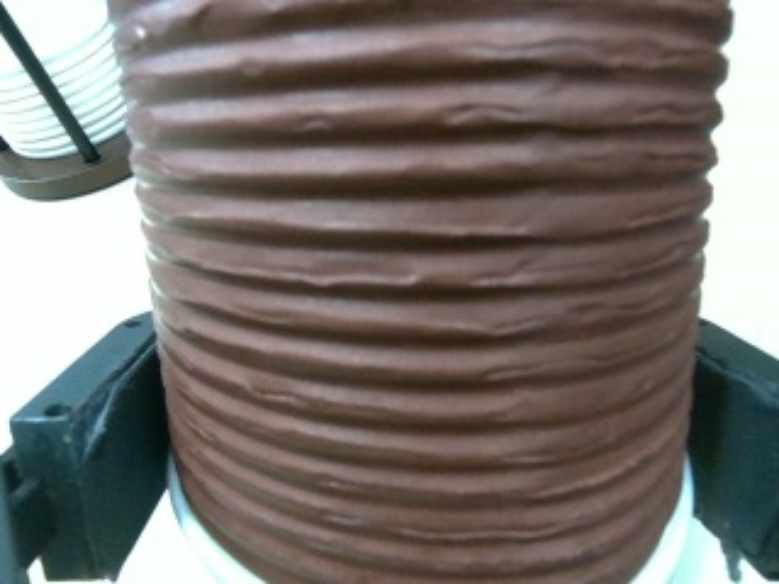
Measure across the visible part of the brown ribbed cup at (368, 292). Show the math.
Physical size ≈ 6.1 cm
Endpoints: (154, 292), (697, 292)
Size in the image = 697 - 154 = 543 px
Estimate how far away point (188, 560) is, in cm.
12.4
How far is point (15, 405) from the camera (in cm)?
17.1
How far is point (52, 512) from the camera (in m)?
0.064
